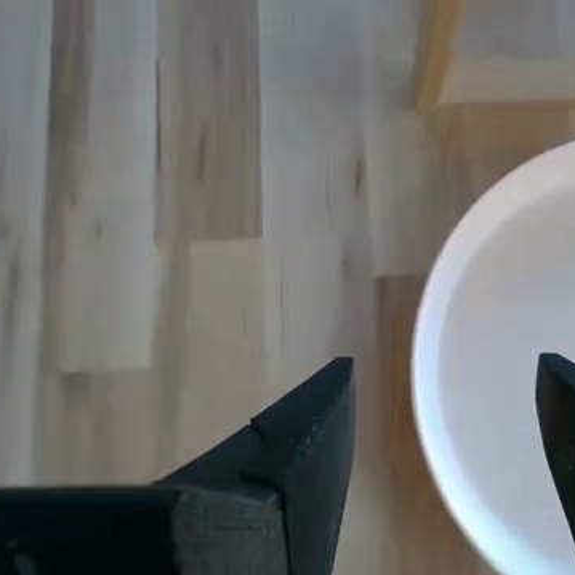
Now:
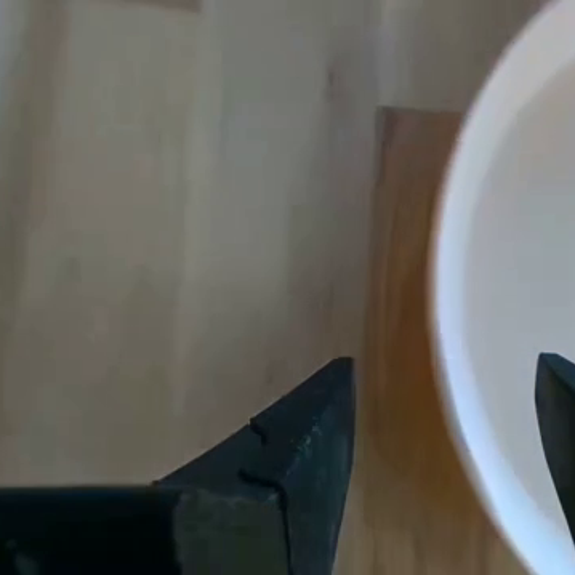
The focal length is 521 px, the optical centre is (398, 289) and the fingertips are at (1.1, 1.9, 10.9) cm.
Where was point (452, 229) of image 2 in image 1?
[426, 334]
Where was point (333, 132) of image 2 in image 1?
[348, 297]
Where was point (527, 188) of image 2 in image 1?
[478, 310]
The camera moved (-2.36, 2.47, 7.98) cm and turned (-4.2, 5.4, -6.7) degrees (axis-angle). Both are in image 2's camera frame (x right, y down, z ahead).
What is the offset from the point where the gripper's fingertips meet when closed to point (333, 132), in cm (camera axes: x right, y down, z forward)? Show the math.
Same point in image 1: (348, 297)
Lens distortion: small
With the camera's turn undone = (348, 297) rotated by (4.2, -5.4, 6.7) degrees = (299, 250)
Shift in y = 250 − 132 = 118 px
Pixels from centre = 250 − 289 = -39 px
Depth = (focal length × move down − pixels from centre × move ahead) ÷ shift = (521 × 2.47 − (-39) × 7.98) ÷ 118 = (1286.87 − (-311.22)) ÷ 118 = 1598.09 ÷ 118 = 13.5 cm
Right of the camera = (x − centre x) × depth ÷ focal length = (333 − 398) × 13.5 ÷ 521 = -1.7 cm
Down from the camera = (y − centre y) × depth ÷ focal length = (132 − 289) × 13.5 ÷ 521 = -4.1 cm
Offset = (right, down, depth) − fingertips = (-1.7, -4.1, 13.5) − (1.1, 1.9, 10.9) = (-2.8, -6.0, 2.6) cm
Is that point where the fingertips would close? no
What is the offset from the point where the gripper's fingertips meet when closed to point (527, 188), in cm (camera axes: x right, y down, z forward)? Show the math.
Same point in image 1: (478, 310)
Lens distortion: small
With the camera's turn undone = (478, 310) rotated by (4.2, -5.4, 6.7) degrees = (428, 278)
Shift in x = 428 − 527 = -99 px
Pixels from centre = 428 − 398 = 30 px
Depth = (focal length × move right − pixels from centre × move ahead) ÷ shift = (521 × (-2.36) − 30 × 7.98) ÷ (-99) = (-1229.56 − 239.4) ÷ (-99) = -1468.96 ÷ (-99) = 14.8 cm
Right of the camera = (x − centre x) × depth ÷ focal length = (527 − 398) × 14.8 ÷ 521 = 3.7 cm
Down from the camera = (y − centre y) × depth ÷ focal length = (188 − 289) × 14.8 ÷ 521 = -2.9 cm
Offset = (right, down, depth) − fingertips = (3.7, -2.9, 14.8) − (1.1, 1.9, 10.9) = (2.6, -4.8, 3.9) cm
Is that point where the fingertips would close? no
